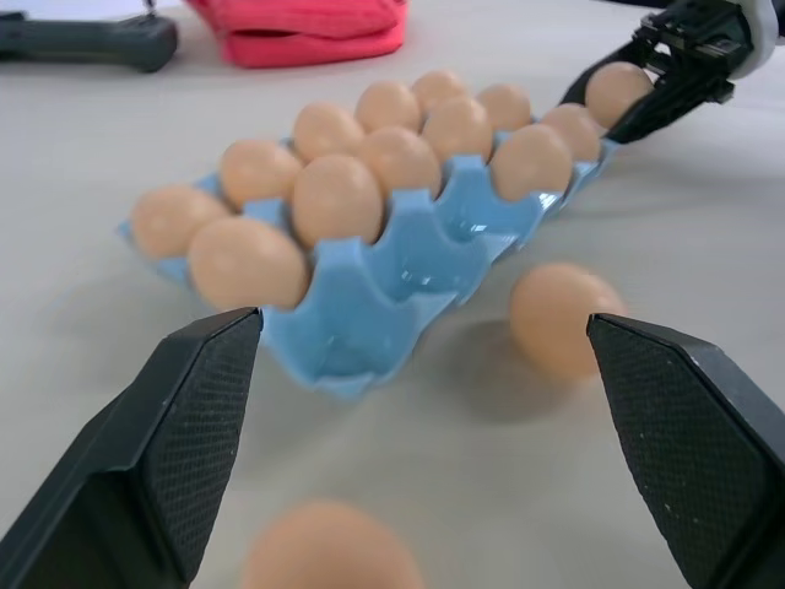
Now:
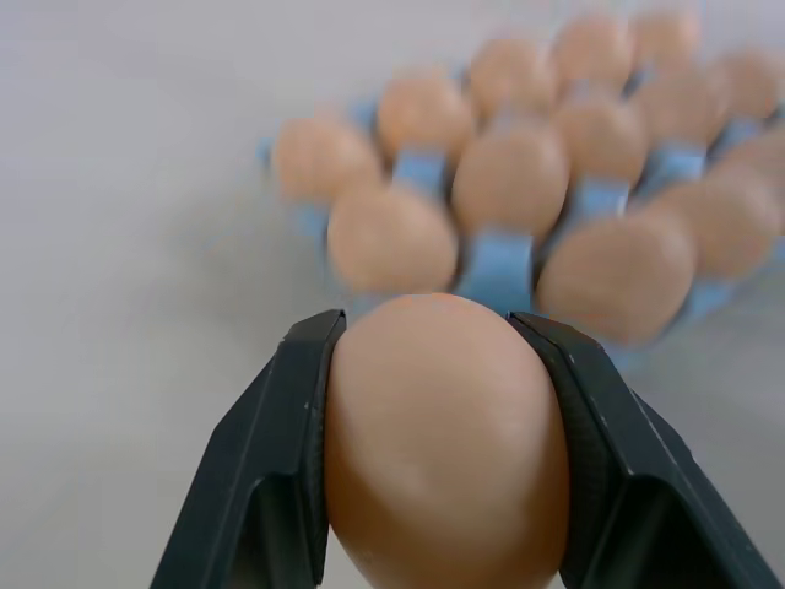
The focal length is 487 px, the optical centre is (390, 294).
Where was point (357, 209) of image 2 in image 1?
[210, 240]
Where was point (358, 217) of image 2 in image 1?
[212, 246]
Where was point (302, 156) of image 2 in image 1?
[157, 216]
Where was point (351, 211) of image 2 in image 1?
[205, 243]
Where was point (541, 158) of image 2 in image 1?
[353, 178]
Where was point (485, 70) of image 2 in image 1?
[304, 133]
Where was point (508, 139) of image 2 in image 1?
[324, 169]
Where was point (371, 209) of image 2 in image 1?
[221, 237]
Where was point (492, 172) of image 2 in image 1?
[318, 196]
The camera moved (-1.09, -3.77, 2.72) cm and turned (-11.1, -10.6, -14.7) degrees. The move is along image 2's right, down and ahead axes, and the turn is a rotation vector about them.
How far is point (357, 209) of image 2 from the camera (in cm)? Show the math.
Match in image 1: (210, 240)
Lens distortion: small
With the camera's turn undone = (210, 240) rotated by (11.1, 10.6, 14.7) degrees = (331, 113)
Parallax in y = 113 - 209 = -96 px
Pixels from centre = 113 - 294 = -181 px
Depth = (focal length · move down - pixels from centre · move ahead) / parallax = (487 · (-3.77) - (-181) · 2.72) / (-96) = (-1835.99 - (-492.32)) / (-96) = -1343.67 / (-96) = 14.0 cm
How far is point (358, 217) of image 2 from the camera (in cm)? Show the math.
Match in image 1: (212, 246)
Lens distortion: small
With the camera's turn undone = (212, 246) rotated by (11.1, 10.6, 14.7) degrees = (332, 120)
Parallax in y = 120 - 217 = -97 px
Pixels from centre = 120 - 294 = -174 px
Depth = (focal length · move down - pixels from centre · move ahead) / parallax = (487 · (-3.77) - (-174) · 2.72) / (-97) = (-1835.99 - (-473.28)) / (-97) = -1362.71 / (-97) = 14.0 cm
